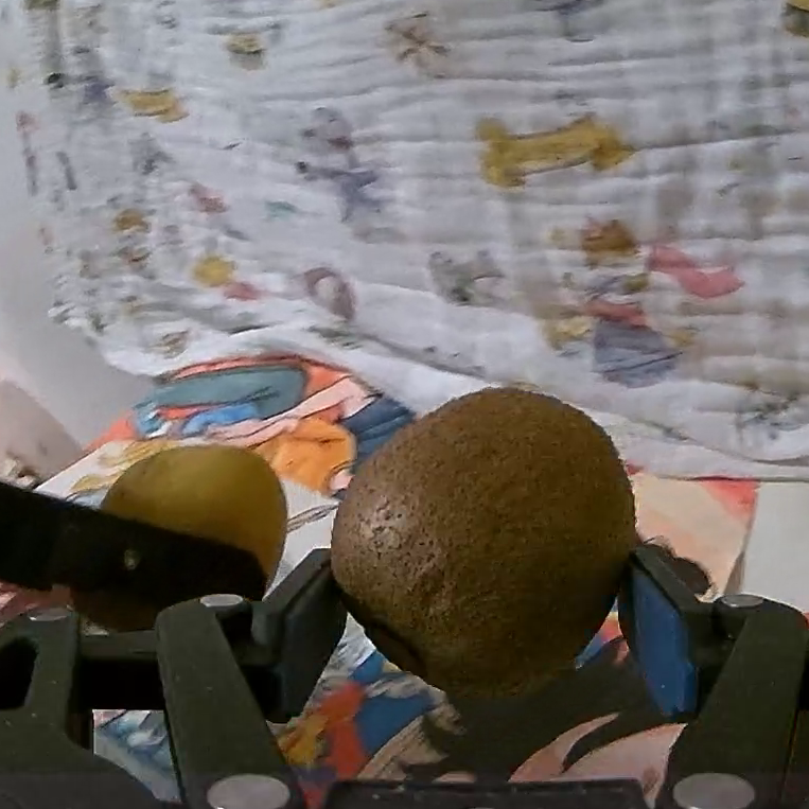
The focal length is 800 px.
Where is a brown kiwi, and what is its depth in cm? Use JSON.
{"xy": [482, 542], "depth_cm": 12.3}
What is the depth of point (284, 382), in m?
0.472
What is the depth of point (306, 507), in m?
0.381
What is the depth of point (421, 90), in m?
0.363
